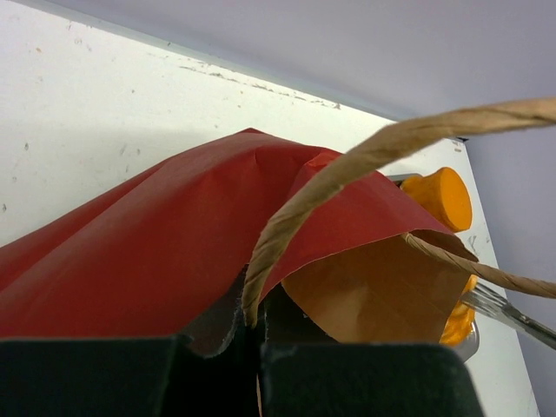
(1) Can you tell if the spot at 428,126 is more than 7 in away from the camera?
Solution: nope
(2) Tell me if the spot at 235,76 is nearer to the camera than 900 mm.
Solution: yep
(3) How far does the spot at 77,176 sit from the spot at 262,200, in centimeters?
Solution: The distance is about 27.2 cm.
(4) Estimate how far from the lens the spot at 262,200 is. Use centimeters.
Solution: Somewhere near 14.8 cm.
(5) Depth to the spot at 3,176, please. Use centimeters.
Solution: Its depth is about 30.0 cm.
